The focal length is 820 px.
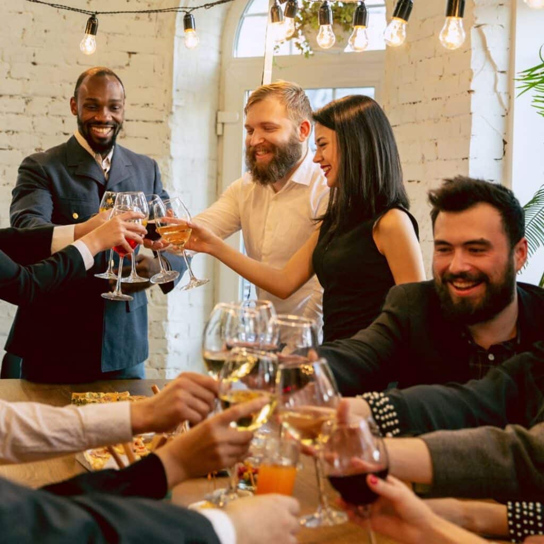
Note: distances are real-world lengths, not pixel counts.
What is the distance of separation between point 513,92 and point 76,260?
2210mm

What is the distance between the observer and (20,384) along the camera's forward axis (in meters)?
2.69

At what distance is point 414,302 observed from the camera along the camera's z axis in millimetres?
2186

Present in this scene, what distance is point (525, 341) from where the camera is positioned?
2010 mm

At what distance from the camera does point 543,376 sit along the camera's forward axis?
1838 mm

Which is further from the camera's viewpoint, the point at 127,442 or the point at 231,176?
the point at 231,176

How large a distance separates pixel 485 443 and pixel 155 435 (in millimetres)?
754

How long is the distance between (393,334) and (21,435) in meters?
1.02

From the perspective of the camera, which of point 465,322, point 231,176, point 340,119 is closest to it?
point 465,322

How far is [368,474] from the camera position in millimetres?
1157

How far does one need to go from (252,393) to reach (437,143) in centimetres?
287

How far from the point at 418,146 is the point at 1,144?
2346 millimetres

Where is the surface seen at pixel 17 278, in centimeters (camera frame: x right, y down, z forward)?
(-78, 2, 251)

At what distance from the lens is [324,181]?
3.36m

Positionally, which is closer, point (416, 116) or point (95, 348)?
point (95, 348)

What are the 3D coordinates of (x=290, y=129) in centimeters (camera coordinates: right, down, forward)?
(7, -58, 333)

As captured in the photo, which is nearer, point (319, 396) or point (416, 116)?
point (319, 396)

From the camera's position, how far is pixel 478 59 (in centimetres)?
376

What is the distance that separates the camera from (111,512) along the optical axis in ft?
3.19

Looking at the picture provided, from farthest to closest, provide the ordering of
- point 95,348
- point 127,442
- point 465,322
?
point 95,348 → point 465,322 → point 127,442

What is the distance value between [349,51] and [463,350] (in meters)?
3.02

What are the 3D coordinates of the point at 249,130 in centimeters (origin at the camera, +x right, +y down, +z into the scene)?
(-9, -59, 340)

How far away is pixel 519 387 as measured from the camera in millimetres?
1856
